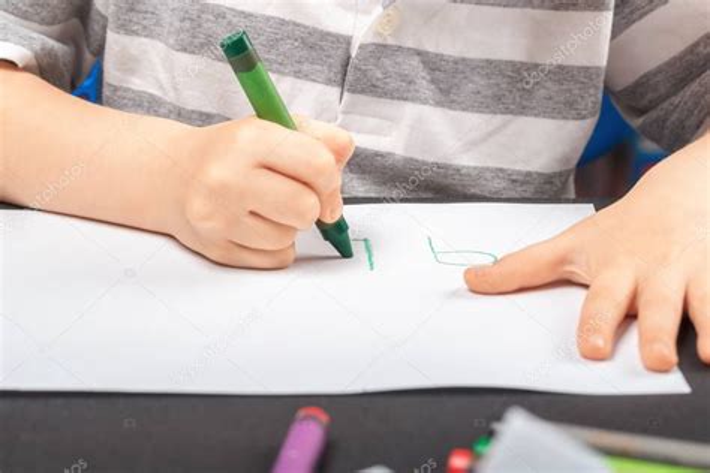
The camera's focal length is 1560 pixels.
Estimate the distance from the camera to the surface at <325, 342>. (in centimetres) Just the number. 63.4
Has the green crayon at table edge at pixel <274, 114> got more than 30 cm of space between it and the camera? Yes.
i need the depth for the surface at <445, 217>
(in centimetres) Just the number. 74.3
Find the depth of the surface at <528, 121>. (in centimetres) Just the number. 82.2
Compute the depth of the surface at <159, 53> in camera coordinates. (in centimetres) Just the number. 82.8
